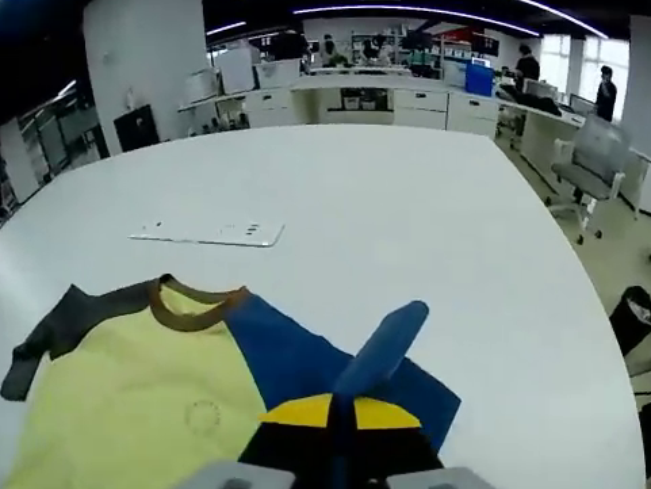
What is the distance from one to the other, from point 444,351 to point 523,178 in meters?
0.498

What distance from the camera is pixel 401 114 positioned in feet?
6.202

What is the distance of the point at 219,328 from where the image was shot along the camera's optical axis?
0.853 feet

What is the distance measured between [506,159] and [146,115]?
103.79 inches

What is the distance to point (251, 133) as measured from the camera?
86.3 cm

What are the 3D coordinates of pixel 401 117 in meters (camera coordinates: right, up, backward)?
(0.546, 0.943, -1.902)

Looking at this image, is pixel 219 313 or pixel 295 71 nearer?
pixel 219 313

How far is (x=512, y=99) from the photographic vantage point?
1.714 m

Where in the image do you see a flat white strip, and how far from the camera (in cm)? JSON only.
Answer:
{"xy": [207, 233], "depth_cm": 40.9}

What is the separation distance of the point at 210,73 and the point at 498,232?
8.378ft

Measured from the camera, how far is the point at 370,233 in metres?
0.377

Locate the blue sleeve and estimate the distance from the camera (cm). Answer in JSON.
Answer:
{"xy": [363, 362], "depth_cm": 12.1}

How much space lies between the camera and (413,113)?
6.098 ft

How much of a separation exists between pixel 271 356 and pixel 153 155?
96.1 cm

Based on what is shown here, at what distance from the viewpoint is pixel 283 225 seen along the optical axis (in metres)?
0.407

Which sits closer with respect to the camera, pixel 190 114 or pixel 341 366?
pixel 341 366

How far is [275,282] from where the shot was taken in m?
0.318

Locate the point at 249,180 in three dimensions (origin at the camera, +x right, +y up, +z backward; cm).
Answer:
(-15.1, 12.8, -54.7)

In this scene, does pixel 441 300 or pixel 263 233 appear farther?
pixel 263 233
